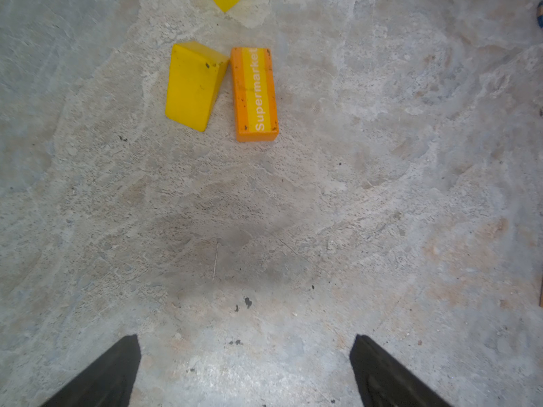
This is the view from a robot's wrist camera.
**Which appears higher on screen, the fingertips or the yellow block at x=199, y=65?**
The yellow block at x=199, y=65.

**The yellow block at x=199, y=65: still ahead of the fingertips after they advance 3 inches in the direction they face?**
Yes.

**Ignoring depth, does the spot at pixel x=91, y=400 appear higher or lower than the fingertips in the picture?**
Lower.

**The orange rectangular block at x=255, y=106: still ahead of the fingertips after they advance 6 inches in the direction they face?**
No.

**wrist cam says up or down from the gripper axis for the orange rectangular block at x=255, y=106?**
Up.

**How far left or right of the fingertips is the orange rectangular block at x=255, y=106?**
0.3 inches to the right.

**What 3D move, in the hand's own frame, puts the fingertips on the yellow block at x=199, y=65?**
1.1 inches to the left, 4.0 inches up, 4.0 inches forward.

